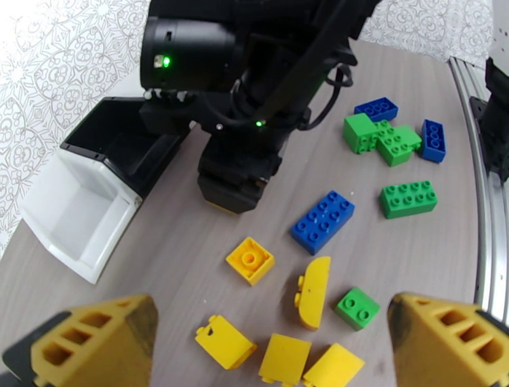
the blue lego camera range:
10 inches
the white container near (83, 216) from gripper fingertips:
14 inches
lateral move to align with the blue lego:
right 2 inches
